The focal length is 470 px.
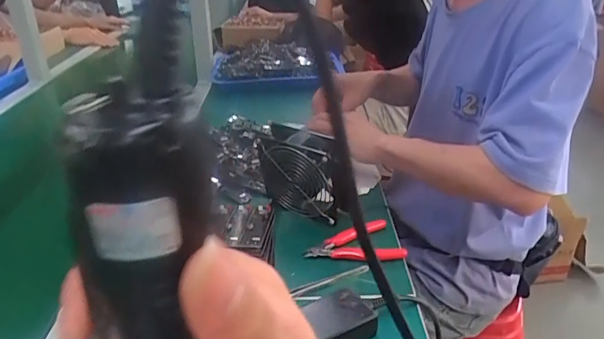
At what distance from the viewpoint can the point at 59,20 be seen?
2038mm

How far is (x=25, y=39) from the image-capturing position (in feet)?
3.886

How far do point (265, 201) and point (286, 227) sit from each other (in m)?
0.053

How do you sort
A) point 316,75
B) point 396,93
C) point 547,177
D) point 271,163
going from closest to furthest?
1. point 547,177
2. point 271,163
3. point 396,93
4. point 316,75

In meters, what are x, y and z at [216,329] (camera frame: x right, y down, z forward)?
(-0.023, 0.043, 0.127)

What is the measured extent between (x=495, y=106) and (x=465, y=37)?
0.102m

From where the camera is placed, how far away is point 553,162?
53.9 cm

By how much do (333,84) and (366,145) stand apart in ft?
0.667

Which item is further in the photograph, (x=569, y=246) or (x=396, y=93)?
(x=569, y=246)

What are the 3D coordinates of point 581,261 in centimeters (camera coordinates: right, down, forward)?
(90.7, 29.8, 153.2)

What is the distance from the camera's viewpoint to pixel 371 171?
0.760 meters

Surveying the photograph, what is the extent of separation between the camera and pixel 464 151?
23.79 inches

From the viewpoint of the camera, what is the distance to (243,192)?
2.359ft

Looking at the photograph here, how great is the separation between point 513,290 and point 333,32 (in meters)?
0.894

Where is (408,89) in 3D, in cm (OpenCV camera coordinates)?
(20.6, -15.5, 91.2)

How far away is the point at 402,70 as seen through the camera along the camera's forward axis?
963 mm

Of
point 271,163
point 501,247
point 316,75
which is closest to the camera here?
point 271,163

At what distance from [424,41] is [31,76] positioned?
3.252 ft

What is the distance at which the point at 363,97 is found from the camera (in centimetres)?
88.3

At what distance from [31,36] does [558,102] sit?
119.5 cm

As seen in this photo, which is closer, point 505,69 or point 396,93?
point 505,69

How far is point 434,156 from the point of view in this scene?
617 millimetres

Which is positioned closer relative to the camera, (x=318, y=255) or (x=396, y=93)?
(x=318, y=255)
